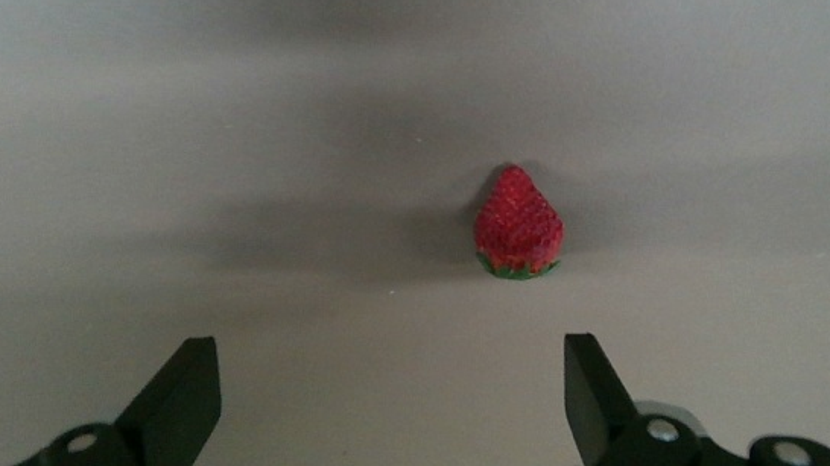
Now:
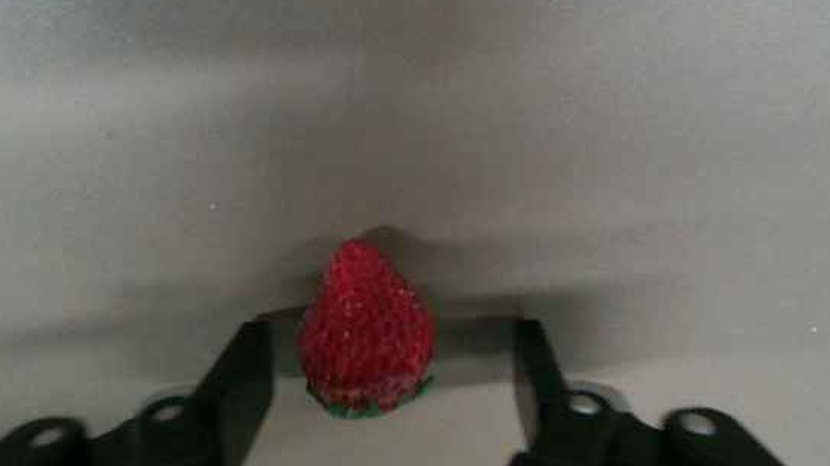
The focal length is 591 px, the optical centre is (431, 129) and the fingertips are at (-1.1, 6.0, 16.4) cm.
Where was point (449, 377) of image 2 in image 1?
[570, 262]
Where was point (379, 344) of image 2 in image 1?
[535, 228]
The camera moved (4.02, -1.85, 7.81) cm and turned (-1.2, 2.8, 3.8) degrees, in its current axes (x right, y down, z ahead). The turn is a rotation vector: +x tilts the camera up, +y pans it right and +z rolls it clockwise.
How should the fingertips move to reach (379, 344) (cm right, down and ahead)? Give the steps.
Match in image 1: (535, 228)
Lens distortion: small
Without the rotation = (535, 228) rotated by (1.2, -2.8, -3.8) degrees = (511, 209)
Parallax in y = 209 − 344 = -135 px
Pixels from centre = 209 − 129 = 80 px
Depth = (focal length × move down − pixels from centre × move ahead) / parallax = (591 × (-1.85) − 80 × 7.81) / (-135) = (-1093.35 − 624.8) / (-135) = -1718.15 / (-135) = 12.7 cm
Right of the camera = (x − centre x) × depth / focal length = (379 − 431) × 12.7 / 591 = -1.1 cm
Down from the camera = (y − centre y) × depth / focal length = (344 − 129) × 12.7 / 591 = 4.6 cm
From the fingertips = (right, down, depth) − fingertips = (-1.1, 4.6, 12.7) − (-1.1, 6.0, 16.4) = (0.0, -1.4, -3.7) cm
If I closed now, would that point be between the fingertips? maybe
